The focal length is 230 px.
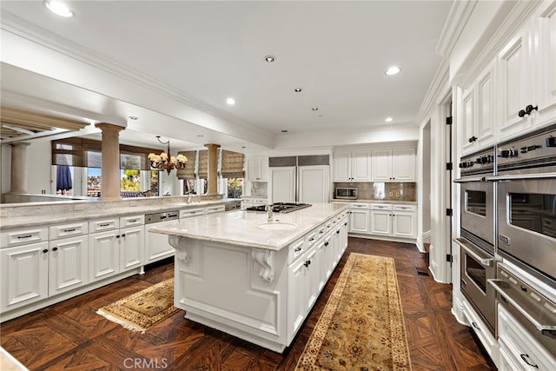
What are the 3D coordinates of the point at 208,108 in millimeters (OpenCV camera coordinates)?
(-1148, -1285, 3760)

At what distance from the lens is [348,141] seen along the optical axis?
530 cm

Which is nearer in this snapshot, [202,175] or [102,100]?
[102,100]

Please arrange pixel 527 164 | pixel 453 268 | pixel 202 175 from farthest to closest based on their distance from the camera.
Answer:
1. pixel 202 175
2. pixel 453 268
3. pixel 527 164

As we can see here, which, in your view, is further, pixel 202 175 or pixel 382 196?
pixel 202 175

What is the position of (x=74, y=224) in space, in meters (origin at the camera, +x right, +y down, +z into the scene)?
(-2.29, 0.44, 2.55)

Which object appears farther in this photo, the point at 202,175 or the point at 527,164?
the point at 202,175

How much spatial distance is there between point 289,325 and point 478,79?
2346 millimetres

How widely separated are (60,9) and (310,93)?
2.62m

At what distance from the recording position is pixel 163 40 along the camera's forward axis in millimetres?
2047

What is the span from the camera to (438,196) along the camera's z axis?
3.01 metres

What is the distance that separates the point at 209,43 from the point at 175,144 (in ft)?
19.9

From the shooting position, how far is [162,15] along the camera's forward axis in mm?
1743

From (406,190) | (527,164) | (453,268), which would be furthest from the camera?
(406,190)

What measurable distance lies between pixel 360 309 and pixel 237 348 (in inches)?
50.0

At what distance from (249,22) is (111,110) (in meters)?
2.25

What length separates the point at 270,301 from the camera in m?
1.71

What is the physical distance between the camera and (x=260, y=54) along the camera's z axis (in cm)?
227

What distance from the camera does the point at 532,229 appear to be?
1.13 meters

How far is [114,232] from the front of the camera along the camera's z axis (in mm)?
2898

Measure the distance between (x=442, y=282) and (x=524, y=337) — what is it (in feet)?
7.01

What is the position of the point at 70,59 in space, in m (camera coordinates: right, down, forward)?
(-1.94, -1.18, 2.12)

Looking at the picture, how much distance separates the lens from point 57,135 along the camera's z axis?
4.39m
